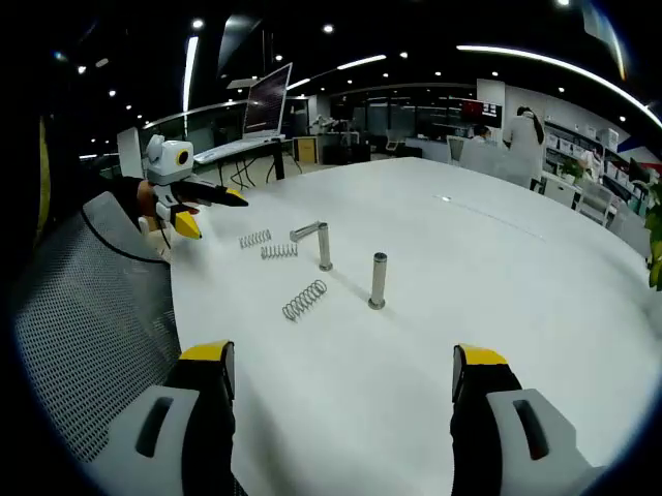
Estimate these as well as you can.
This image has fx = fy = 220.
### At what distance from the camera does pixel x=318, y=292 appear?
23.2 cm.

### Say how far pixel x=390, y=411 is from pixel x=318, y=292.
14.3 cm.

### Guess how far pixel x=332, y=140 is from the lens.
461.7 cm.

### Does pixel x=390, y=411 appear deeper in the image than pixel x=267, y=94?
Nope.

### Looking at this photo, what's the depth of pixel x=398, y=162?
93.6 cm.

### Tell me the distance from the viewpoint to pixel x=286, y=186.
61.6 cm.

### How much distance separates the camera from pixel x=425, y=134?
412.0 cm.

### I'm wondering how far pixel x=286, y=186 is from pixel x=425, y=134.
474.1 cm.

